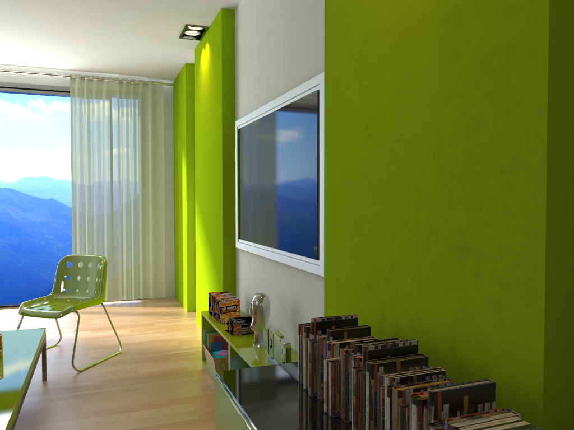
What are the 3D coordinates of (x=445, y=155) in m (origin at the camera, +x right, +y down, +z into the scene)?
(0.43, -0.16, 1.36)

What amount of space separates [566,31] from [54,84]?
222 inches

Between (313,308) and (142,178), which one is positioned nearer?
(313,308)

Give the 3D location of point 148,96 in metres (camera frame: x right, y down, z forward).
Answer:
(-1.63, -1.40, 5.84)

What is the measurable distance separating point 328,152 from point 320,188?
281mm

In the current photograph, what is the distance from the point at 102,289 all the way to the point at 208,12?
2.28 m

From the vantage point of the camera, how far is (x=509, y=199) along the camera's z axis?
115cm

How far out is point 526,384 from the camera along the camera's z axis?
1.11 metres

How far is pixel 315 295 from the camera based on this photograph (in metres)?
2.43

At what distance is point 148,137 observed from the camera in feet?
19.2

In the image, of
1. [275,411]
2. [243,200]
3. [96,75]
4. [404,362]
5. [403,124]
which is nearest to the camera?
[404,362]

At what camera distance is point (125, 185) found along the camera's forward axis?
5.75 meters

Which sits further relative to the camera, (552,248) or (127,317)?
(127,317)

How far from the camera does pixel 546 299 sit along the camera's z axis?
1069 millimetres

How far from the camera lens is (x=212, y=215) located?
4.09 meters

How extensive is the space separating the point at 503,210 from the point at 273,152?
72.9 inches

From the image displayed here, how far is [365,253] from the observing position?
1.77 meters

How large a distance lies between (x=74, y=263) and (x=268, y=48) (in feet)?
7.60

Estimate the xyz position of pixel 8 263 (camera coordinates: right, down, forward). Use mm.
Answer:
(-6118, 1078, 10928)

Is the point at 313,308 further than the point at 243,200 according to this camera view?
No

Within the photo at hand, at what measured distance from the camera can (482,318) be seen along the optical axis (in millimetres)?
1238

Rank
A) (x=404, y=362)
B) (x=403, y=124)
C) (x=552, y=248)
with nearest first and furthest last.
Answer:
(x=552, y=248) → (x=404, y=362) → (x=403, y=124)

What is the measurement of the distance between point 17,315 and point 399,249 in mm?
4860
